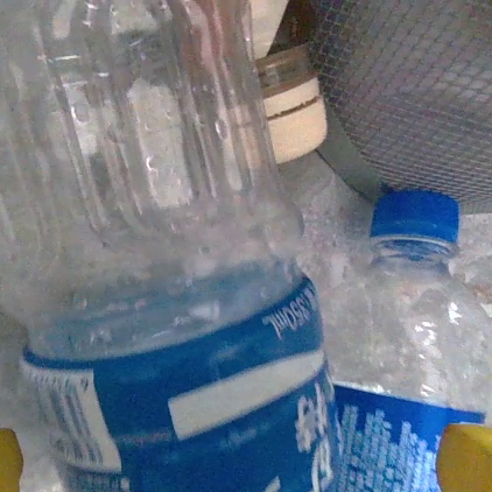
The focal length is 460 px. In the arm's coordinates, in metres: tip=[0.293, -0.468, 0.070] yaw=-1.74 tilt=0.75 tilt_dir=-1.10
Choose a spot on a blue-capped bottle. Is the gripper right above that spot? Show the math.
Blue-capped bottle: pixel (409, 352)
Spot straight below the gripper: (226, 452)
Gap right in the image ≈ 0.077 m
Gap up in the image ≈ 0.010 m
Image right, in the arm's axes = (cos(yaw), sin(yaw)) = (cos(-1.74), sin(-1.74)) = (-0.168, -0.986)
Image up, in the arm's axes = (-sin(yaw), cos(yaw)) = (0.986, -0.168)
Move = gap right * image right + gap up * image up = 0.077 * (-0.168, -0.986) + 0.010 * (0.986, -0.168) = (-0.003, -0.078) m
Target = tip + move = (0.293, -0.468) + (-0.003, -0.078) = (0.290, -0.546) m
Distance to move = sqrt((-0.003)^2 + (-0.078)^2) = 0.078 m
Lined up (within 0.02 m)? 0.078 >= 0.02, so no
